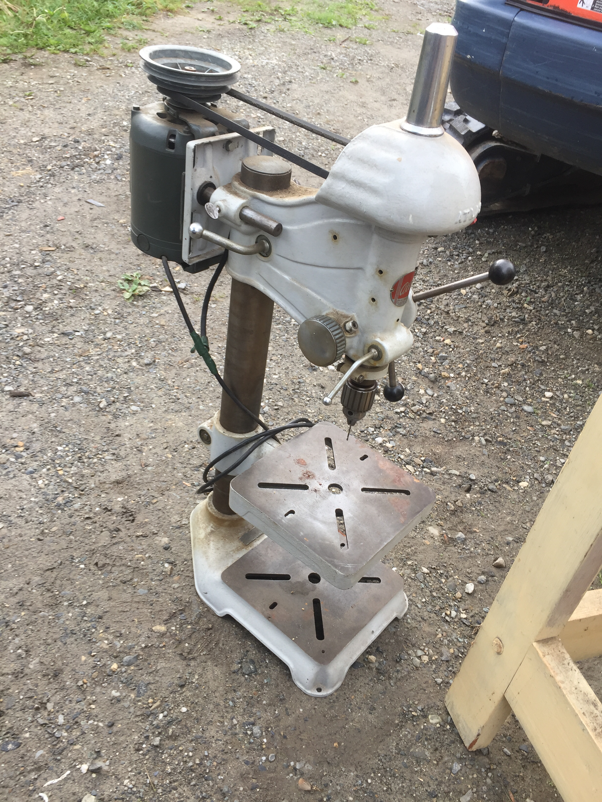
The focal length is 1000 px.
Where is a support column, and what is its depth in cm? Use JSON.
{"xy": [243, 368], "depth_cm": 150.4}
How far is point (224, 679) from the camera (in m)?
1.539
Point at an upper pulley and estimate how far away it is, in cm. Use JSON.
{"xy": [189, 70], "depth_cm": 133.4}
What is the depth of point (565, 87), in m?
2.097
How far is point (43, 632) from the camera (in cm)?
156.0
